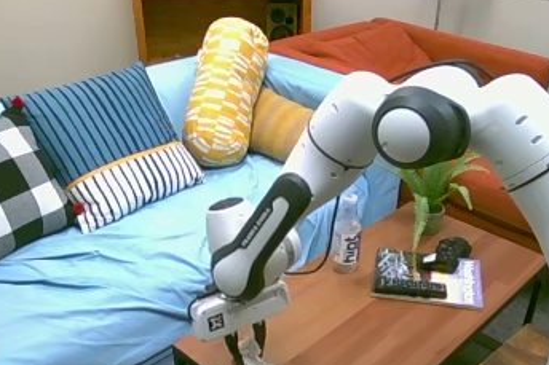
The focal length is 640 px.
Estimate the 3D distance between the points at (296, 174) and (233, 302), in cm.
34.5
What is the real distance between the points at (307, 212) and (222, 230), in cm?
21.3
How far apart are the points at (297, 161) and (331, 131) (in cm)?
7.1
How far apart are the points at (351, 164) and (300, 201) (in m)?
0.091
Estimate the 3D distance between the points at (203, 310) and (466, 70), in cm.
60.6
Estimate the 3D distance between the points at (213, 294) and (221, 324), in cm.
6.1
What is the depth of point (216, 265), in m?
1.030
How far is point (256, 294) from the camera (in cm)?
103.0
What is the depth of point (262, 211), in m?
0.958
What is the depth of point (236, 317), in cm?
120.4
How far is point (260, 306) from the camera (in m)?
1.225
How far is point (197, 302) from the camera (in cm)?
116.4
